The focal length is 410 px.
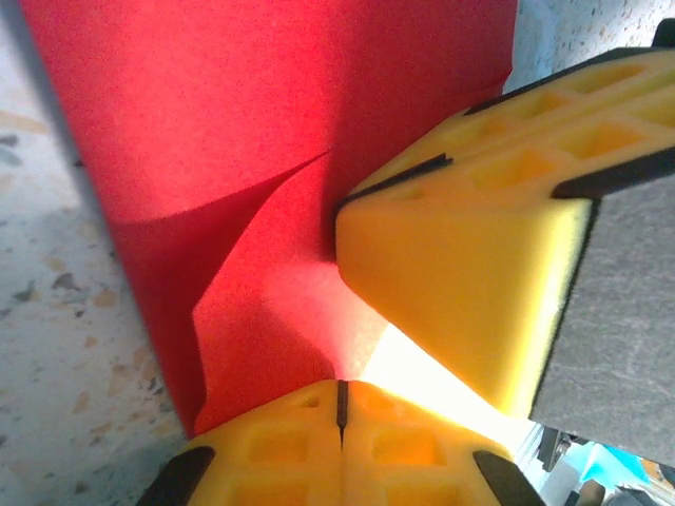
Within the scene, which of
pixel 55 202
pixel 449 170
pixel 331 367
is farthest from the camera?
pixel 331 367

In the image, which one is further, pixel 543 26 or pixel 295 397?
pixel 543 26

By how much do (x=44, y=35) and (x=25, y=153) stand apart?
0.012 m

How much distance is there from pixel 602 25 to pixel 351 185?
12.2cm

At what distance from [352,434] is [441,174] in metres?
0.044

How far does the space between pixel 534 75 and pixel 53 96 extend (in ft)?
0.374

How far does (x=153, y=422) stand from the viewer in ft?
0.206

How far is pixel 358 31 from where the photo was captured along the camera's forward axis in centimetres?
6.4

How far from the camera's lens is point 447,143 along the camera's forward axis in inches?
3.05

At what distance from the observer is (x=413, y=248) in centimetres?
6.1

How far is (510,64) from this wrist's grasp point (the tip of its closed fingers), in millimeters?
89

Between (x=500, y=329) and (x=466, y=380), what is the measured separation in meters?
0.012

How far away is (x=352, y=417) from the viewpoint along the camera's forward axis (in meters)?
0.072

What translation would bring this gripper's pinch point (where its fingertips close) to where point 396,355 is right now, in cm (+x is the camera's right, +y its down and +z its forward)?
(1.4, -0.7, 1.6)

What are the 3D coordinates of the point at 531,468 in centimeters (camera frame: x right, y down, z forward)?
(15.2, 16.9, 31.8)

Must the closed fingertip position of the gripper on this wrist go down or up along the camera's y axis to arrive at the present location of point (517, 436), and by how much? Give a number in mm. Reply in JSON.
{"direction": "down", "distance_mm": 77}

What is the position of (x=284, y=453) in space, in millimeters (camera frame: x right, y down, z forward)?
(-9, 35, 70)

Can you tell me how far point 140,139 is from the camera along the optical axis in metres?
0.047

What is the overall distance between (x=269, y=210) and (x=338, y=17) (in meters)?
0.031

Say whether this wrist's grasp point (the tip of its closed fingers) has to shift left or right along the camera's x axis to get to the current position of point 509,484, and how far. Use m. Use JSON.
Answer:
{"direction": "right", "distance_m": 0.022}

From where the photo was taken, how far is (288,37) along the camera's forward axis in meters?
0.057

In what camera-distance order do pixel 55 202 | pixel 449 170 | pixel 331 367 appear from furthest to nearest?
pixel 331 367
pixel 449 170
pixel 55 202

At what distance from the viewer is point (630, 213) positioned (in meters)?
0.044

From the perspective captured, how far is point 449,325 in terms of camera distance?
61 millimetres

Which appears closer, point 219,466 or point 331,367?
point 219,466

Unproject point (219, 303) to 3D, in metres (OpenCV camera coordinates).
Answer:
(-0.018, 0.008, 0.063)
